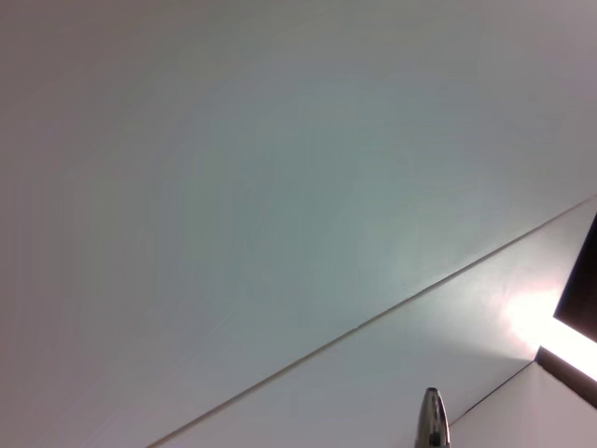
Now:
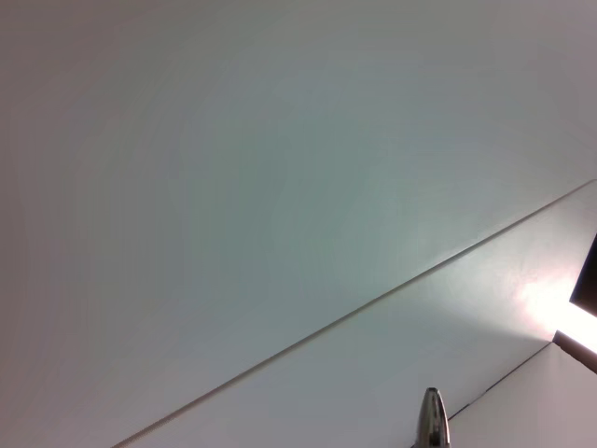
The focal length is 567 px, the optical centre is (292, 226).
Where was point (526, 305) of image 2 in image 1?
[509, 327]
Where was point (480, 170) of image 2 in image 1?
[466, 199]
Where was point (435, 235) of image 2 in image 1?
[422, 262]
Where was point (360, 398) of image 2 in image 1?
[347, 420]
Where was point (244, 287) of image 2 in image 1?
[236, 316]
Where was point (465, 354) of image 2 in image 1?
[449, 375]
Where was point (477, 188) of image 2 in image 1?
[463, 216]
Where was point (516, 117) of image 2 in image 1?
[501, 148]
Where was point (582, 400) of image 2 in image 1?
[563, 420]
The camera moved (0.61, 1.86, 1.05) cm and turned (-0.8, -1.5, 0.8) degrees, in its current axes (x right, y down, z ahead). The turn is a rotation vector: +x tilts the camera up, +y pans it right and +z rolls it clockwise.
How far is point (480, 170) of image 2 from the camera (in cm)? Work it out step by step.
In image 1: (466, 199)
Lens distortion: small
Without the rotation = (466, 199) rotated by (0.8, 1.5, -0.8) degrees = (482, 188)
Parallax in y = 188 - 170 = 18 px
Pixels from centre = 188 - 226 = -38 px
Depth = (focal length * move down - pixels from centre * move ahead) / parallax = (567 * 1.86 - (-38) * 1.05) / 18 = (1054.62 - (-39.9)) / 18 = 1094.52 / 18 = 60.8 cm
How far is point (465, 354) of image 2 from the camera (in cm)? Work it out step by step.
In image 1: (449, 375)
Lens distortion: small
Without the rotation = (449, 375) rotated by (0.8, 1.5, -0.8) degrees = (467, 365)
Parallax in y = 365 - 354 = 11 px
Pixels from centre = 365 - 226 = 139 px
Depth = (focal length * move down - pixels from centre * move ahead) / parallax = (567 * 1.86 - 139 * 1.05) / 11 = (1054.62 - 145.95) / 11 = 908.67 / 11 = 82.6 cm
